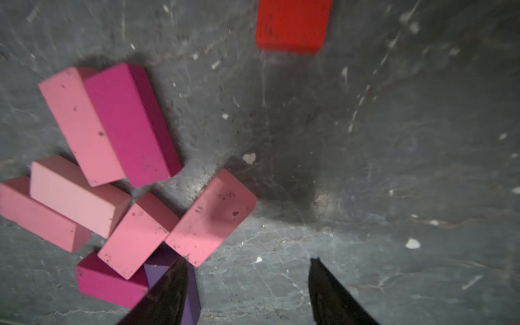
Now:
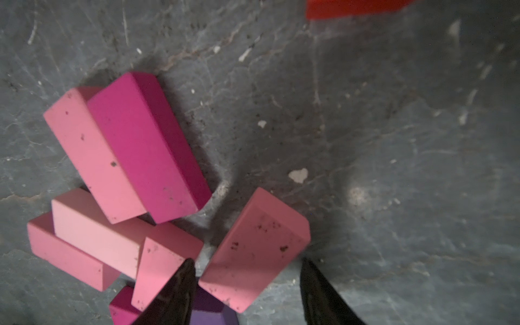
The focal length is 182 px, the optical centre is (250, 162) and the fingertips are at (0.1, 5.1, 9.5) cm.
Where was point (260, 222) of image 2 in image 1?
[220, 192]
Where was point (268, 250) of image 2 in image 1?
[224, 214]
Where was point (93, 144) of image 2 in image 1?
[85, 115]
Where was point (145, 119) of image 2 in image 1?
[134, 101]
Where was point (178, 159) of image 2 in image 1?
[157, 135]
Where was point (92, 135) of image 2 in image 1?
[85, 108]
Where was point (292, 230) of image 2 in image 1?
[242, 199]
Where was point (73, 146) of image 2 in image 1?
[64, 115]
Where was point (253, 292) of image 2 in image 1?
[209, 248]
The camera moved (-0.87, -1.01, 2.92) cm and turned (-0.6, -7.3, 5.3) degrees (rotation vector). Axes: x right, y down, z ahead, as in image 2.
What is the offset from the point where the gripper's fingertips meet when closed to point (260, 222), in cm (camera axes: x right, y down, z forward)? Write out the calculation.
In image 1: (220, 192)
Lens distortion: small
Without the rotation = (220, 192) rotated by (0.6, 7.3, -5.3) degrees = (246, 191)
Disparity in y = 191 - 222 = -31 px
Pixels from centre = 191 - 162 = 29 px
Depth = (focal length * move down - pixels from centre * move ahead) / disparity = (182 * (-1.01) - 29 * 2.92) / (-31) = (-183.82 - 84.68) / (-31) = -268.5 / (-31) = 8.7 cm
Right of the camera: about 0.5 cm
Down from the camera: about 2.6 cm
Offset = (right, down, depth) - fingertips = (0.5, 2.6, 8.7) - (0.1, 5.1, 9.5) = (0.4, -2.5, -0.8) cm
Would closing now pinch that exact spot? no
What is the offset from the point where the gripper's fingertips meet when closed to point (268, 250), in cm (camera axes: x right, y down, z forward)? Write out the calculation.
In image 1: (224, 214)
Lens distortion: small
Without the rotation = (224, 214) rotated by (0.6, 7.3, -5.3) degrees = (252, 213)
Disparity in y = 213 - 250 = -37 px
Pixels from centre = 213 - 162 = 51 px
Depth = (focal length * move down - pixels from centre * move ahead) / disparity = (182 * (-1.01) - 51 * 2.92) / (-37) = (-183.82 - 148.92) / (-37) = -332.74 / (-37) = 9.0 cm
Right of the camera: about 0.9 cm
Down from the camera: about 4.0 cm
Offset = (right, down, depth) - fingertips = (0.9, 4.0, 9.0) - (0.1, 5.1, 9.5) = (0.8, -1.1, -0.5) cm
Would closing now pinch that exact spot? maybe
